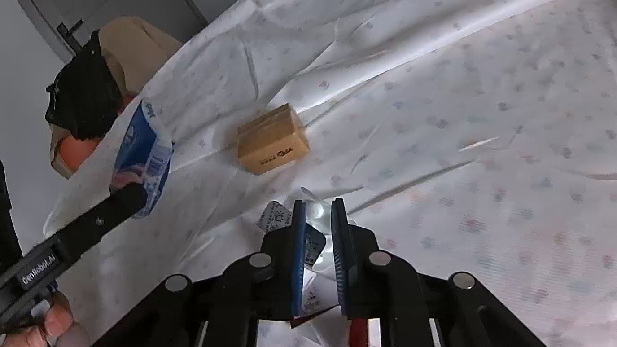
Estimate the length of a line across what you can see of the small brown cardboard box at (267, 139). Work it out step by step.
Physical span ~ 3.9 cm
Edge pixels: (257, 117), (280, 166)
Span in the image = sqrt((280 - 257)**2 + (166 - 117)**2) = 54 px
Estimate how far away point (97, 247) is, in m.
0.231
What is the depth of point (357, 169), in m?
0.172
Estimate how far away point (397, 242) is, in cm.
13.4
